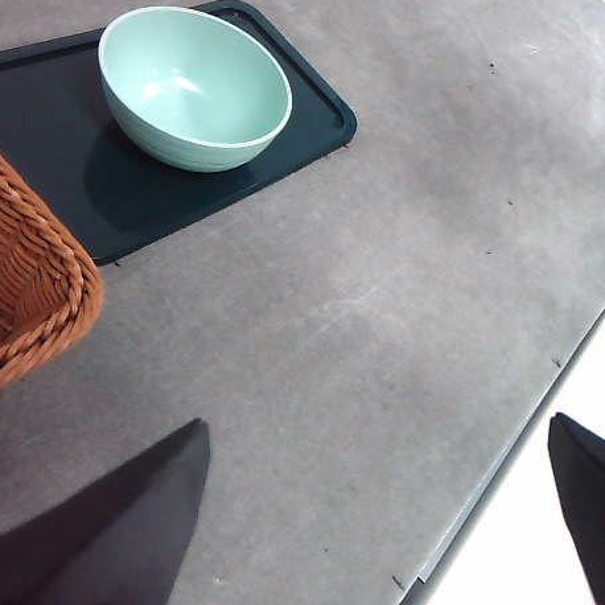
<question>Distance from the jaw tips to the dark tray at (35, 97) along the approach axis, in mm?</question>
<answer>305 mm or so.</answer>
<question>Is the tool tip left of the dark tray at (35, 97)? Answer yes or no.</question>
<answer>no</answer>
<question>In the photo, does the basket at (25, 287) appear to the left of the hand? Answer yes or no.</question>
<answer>yes</answer>
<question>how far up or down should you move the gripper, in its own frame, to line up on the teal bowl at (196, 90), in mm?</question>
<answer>Move the gripper 52 mm up.</answer>
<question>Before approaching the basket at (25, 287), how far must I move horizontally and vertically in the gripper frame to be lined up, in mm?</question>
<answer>Move the gripper 177 mm left and 33 mm down.</answer>
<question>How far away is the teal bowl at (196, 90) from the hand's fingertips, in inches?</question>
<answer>15.7 in away.</answer>
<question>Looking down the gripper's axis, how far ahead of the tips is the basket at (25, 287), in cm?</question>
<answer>About 17.5 cm along the axis.</answer>
